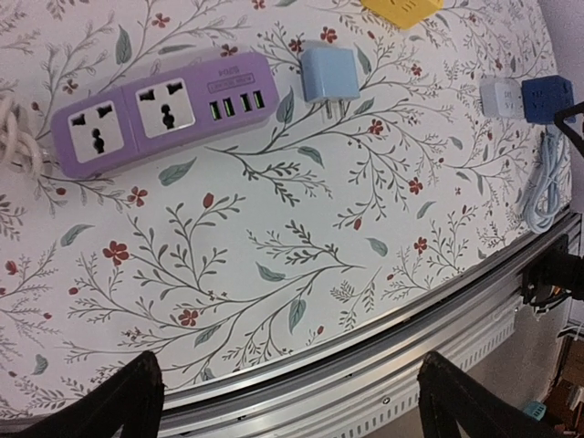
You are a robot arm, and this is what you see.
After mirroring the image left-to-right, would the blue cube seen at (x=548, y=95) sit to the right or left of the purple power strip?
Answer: left
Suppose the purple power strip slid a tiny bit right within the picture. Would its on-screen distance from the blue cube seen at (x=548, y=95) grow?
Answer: no
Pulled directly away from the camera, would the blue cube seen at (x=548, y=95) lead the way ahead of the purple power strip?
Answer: yes
